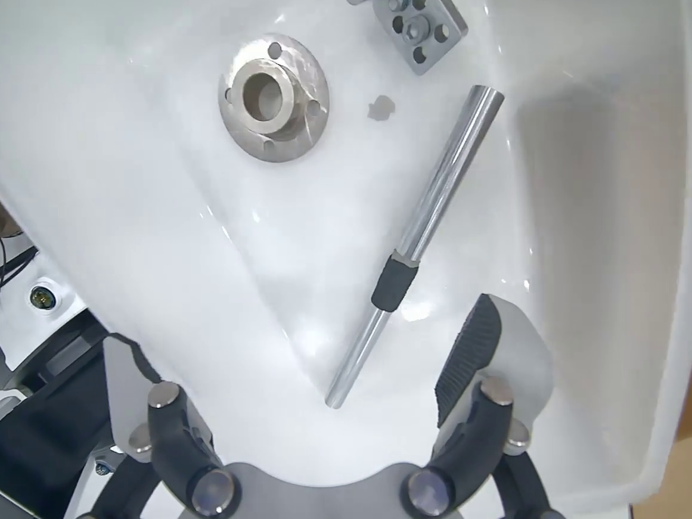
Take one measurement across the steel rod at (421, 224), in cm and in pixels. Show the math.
Physical size ≈ 23.9 cm
Opposite edges: (330, 406), (490, 88)
Size in the image = √((490 - 330)² + (406 - 88)²) = 356 px
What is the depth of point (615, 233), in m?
0.16
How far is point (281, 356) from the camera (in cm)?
22.7
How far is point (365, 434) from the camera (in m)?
0.26
